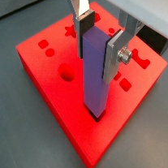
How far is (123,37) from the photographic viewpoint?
0.370 feet

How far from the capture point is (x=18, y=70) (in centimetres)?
29.8

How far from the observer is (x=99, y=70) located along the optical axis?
141mm

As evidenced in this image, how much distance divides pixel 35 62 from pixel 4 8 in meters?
0.232

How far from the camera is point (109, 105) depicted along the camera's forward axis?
21.2cm

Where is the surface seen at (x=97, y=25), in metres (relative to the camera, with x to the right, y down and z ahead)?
(0.034, -0.106, 0.309)

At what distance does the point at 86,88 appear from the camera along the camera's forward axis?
0.182m

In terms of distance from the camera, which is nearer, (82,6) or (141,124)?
(82,6)

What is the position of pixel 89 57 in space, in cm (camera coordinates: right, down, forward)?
(0.6, -2.2, 14.3)

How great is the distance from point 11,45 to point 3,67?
0.056 meters

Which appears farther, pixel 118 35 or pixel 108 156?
pixel 108 156

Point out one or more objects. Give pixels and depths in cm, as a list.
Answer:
- red block [60, 97]: 21.5 cm

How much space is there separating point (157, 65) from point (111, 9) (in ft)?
0.811

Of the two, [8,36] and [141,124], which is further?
[8,36]

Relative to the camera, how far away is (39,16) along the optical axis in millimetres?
397

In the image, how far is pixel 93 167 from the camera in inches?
7.27

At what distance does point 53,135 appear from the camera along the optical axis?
0.233 metres

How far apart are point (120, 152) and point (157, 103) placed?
12.5cm
